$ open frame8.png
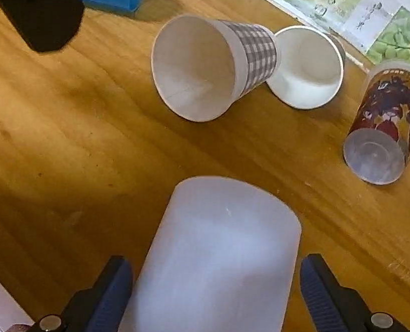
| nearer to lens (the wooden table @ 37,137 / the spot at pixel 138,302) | The spot at pixel 138,302. |
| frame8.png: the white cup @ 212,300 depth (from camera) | 3.7 inches. |
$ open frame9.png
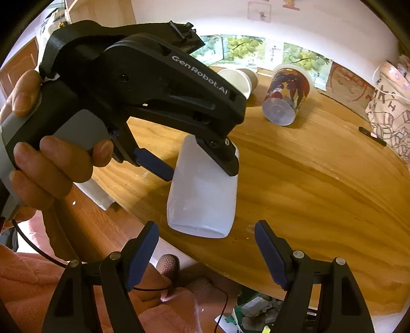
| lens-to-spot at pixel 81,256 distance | 33.2 inches. |
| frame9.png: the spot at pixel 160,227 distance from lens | 6.6 inches. |
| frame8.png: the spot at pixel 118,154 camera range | 7.2 inches. |
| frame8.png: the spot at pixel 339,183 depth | 9.0 inches. |
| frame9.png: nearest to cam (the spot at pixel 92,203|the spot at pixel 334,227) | The spot at pixel 334,227. |
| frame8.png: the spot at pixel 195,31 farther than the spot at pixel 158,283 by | 3.3 inches. |
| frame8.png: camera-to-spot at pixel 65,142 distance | 6.9 inches. |
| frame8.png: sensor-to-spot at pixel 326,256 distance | 7.4 inches. |
